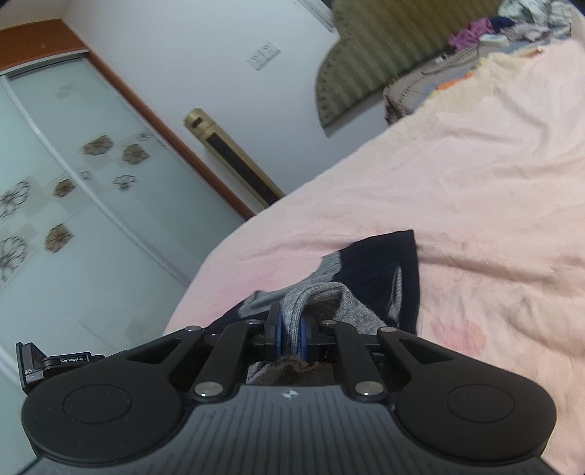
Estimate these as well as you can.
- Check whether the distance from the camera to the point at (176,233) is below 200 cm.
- yes
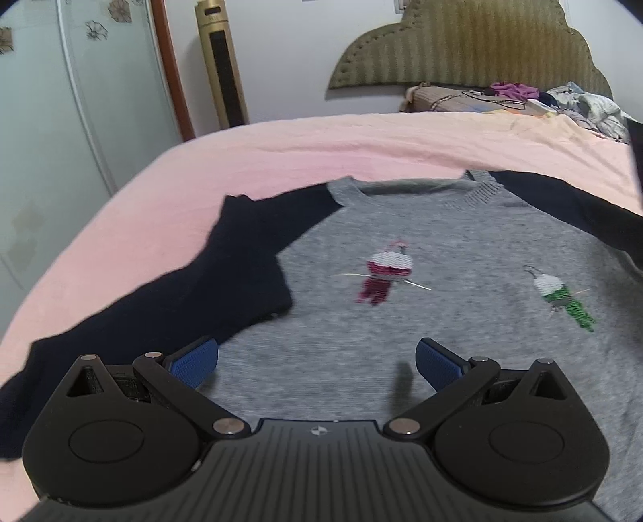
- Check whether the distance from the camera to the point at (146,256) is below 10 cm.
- no
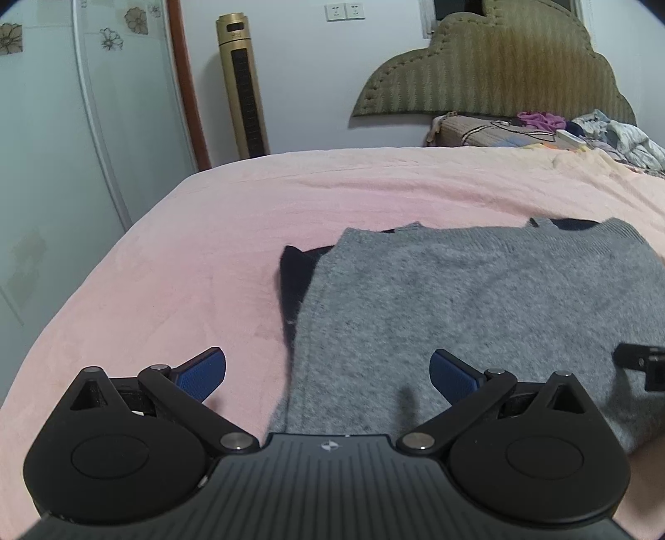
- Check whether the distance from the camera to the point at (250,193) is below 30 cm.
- no
